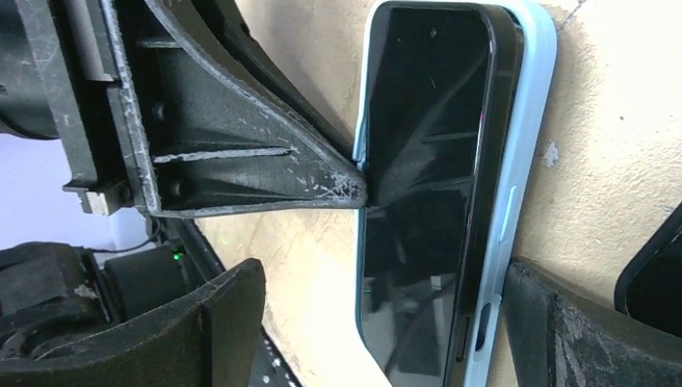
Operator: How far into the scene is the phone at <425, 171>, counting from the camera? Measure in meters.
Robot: 0.143 m
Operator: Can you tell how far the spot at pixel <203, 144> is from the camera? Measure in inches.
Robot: 6.9 in
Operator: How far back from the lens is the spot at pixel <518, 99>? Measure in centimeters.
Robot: 11.5 cm
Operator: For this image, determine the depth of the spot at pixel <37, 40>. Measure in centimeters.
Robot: 15.2 cm
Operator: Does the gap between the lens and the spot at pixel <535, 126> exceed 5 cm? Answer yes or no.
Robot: yes
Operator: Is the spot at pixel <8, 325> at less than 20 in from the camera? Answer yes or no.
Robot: yes
